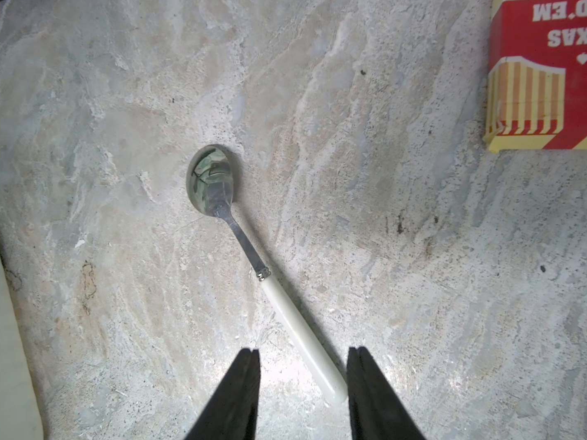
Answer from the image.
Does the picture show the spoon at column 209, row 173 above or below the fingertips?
above
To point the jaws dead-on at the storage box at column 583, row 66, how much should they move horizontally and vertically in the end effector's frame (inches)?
right 5.0 inches, up 3.3 inches
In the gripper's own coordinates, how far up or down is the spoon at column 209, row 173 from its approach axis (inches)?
up 0.8 inches
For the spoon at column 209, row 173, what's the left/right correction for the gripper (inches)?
left 2.4 inches
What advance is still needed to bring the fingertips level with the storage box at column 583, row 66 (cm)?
about 7.4 centimeters
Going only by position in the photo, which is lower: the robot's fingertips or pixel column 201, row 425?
pixel column 201, row 425
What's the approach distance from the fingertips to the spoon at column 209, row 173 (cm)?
about 11.3 centimeters
